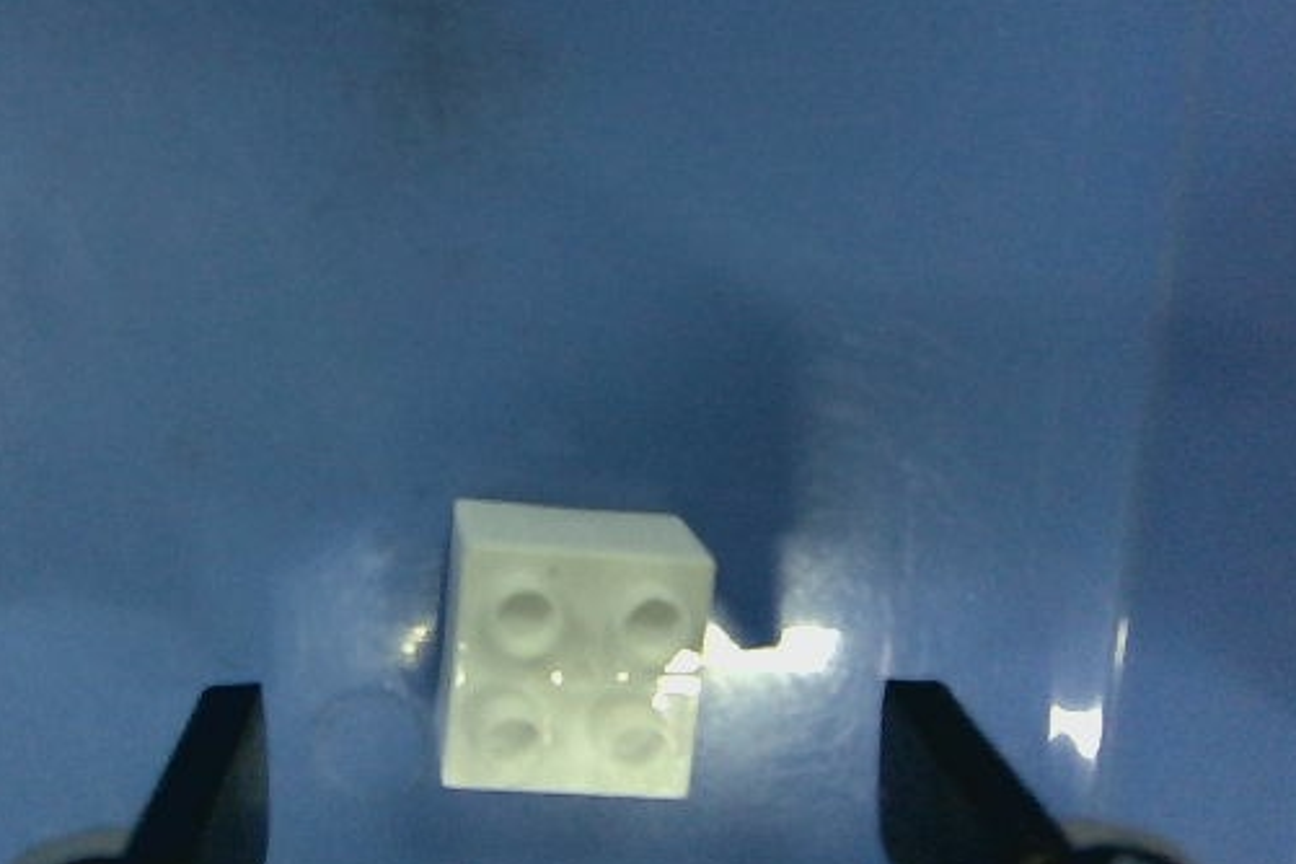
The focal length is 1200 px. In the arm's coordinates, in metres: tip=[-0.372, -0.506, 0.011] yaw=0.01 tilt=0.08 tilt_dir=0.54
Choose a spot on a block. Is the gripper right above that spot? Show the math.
Block: pixel (575, 609)
Where the gripper would land: (580, 714)
Offset right in the picture ≈ -0.001 m
Offset up in the picture ≈ 0.015 m
Picture right, in the arm's axes = (cos(yaw), sin(yaw)) = (cos(0.01), sin(0.01)) = (1.000, 0.010)
Picture up, in the arm's axes = (-sin(yaw), cos(yaw)) = (-0.010, 1.000)
Move = offset right * picture right + offset up * picture up = -0.001 * (1.000, 0.010) + 0.015 * (-0.010, 1.000) = (-0.001, 0.015) m
Target = tip + move = (-0.372, -0.506) + (-0.001, 0.015) = (-0.373, -0.491) m
Distance to move = sqrt((-0.001)^2 + 0.015^2) = 0.015 m
Lined up (within 0.02 m)? 0.015 < 0.02, so yes
